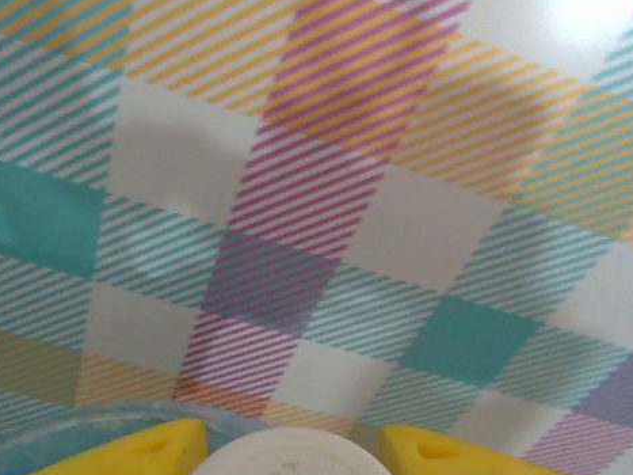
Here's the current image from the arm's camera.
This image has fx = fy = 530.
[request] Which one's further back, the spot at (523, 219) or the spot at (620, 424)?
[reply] spot at (620, 424)
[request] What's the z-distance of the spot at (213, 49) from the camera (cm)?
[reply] 30.8
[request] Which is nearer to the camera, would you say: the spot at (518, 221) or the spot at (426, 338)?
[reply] spot at (518, 221)
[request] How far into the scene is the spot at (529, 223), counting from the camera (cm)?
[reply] 37.6
